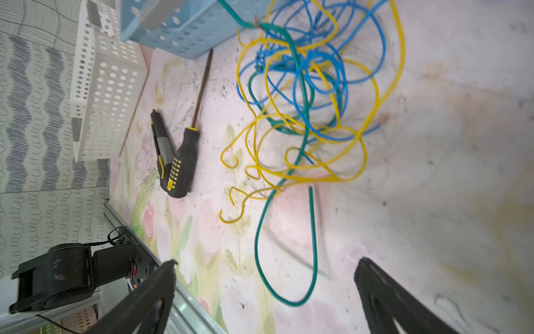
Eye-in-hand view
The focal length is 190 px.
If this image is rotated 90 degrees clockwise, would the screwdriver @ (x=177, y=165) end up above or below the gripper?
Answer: above
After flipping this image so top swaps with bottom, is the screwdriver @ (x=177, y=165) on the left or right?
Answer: left
